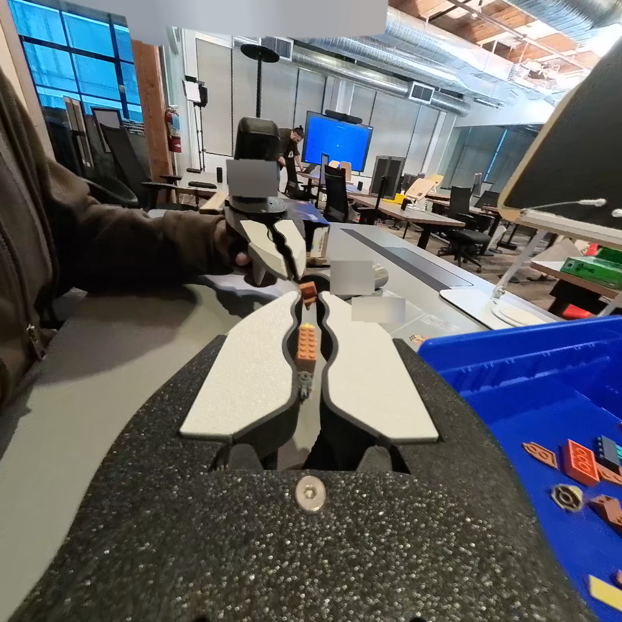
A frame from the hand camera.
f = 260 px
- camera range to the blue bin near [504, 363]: 20.1 centimetres
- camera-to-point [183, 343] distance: 27.9 centimetres
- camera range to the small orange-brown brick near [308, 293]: 14.1 centimetres
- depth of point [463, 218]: 344.9 centimetres
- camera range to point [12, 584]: 12.1 centimetres
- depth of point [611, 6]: 247.3 centimetres
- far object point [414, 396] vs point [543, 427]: point [543, 427]
